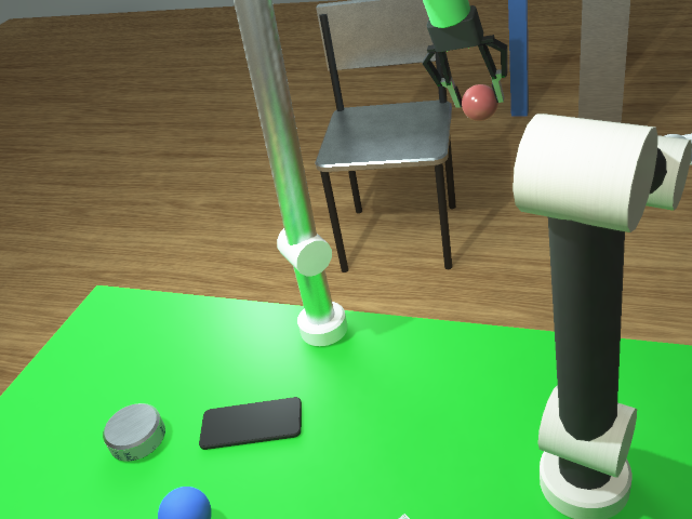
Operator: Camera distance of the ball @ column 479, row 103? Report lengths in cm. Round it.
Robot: 111 cm, roughly.
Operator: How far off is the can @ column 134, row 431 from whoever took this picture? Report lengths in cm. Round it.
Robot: Somewhere near 104 cm.
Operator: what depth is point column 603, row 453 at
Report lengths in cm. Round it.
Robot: It's 78 cm away.
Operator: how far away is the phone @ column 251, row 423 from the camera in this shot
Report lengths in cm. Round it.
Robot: Maybe 105 cm.
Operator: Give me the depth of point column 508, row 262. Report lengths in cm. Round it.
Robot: Roughly 254 cm from the viewpoint.
